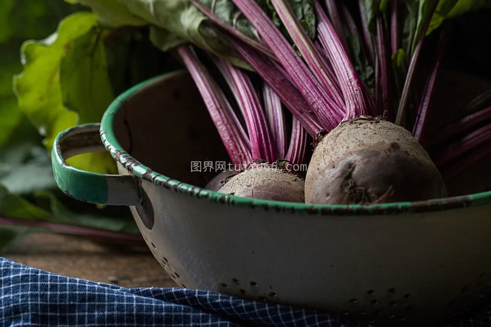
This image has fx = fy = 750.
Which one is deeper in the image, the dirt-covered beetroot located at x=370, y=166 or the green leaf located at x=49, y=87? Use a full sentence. Of the green leaf located at x=49, y=87 and the dirt-covered beetroot located at x=370, y=166, the one with the larger depth is the green leaf.
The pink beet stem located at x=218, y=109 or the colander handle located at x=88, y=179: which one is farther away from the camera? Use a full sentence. Between the pink beet stem located at x=218, y=109 and the colander handle located at x=88, y=179, the more distant from the lens is the pink beet stem.
